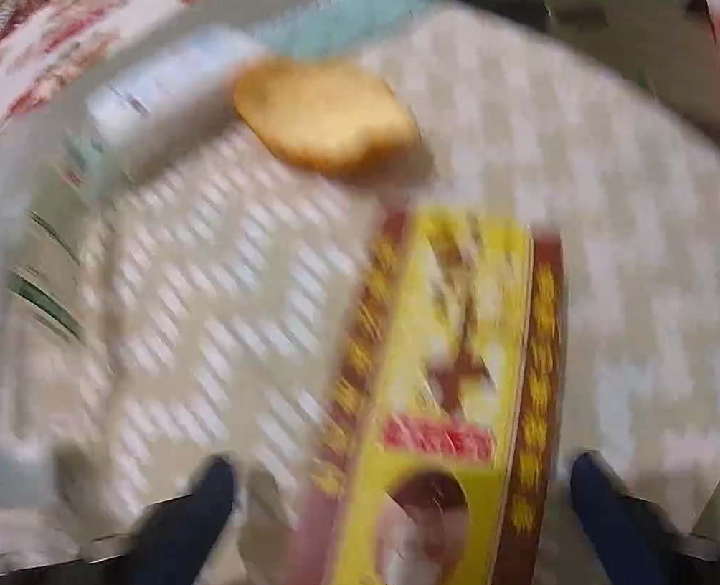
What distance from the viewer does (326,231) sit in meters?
0.168

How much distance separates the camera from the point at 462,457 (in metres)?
0.107

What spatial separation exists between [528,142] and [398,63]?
94 mm

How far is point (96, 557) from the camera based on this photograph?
2.44 inches

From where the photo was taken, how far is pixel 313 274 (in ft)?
0.520

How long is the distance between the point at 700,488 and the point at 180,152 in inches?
10.34

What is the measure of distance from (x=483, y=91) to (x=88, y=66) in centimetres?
52.2

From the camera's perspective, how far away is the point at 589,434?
0.396ft

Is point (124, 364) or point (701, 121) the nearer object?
point (124, 364)

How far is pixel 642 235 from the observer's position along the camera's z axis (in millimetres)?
156

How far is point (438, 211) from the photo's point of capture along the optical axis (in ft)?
0.504

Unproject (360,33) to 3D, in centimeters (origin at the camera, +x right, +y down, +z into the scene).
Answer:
(-0.4, -17.1, 25.4)

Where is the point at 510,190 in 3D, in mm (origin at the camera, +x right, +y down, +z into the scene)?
(61, -43, 172)

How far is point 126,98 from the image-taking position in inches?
7.28

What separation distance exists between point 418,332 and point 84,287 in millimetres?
148

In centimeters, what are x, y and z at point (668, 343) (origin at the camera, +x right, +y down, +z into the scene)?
(11.3, 1.6, 13.2)

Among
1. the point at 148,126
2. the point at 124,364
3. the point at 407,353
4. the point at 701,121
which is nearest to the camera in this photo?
the point at 407,353

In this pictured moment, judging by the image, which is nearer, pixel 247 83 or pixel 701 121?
pixel 247 83

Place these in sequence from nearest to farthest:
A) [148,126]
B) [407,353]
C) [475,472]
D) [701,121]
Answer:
[475,472] → [407,353] → [148,126] → [701,121]

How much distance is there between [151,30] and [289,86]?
0.261 m

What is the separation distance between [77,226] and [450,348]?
0.165m

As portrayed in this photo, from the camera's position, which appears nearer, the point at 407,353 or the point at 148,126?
the point at 407,353

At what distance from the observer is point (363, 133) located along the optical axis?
0.170 metres
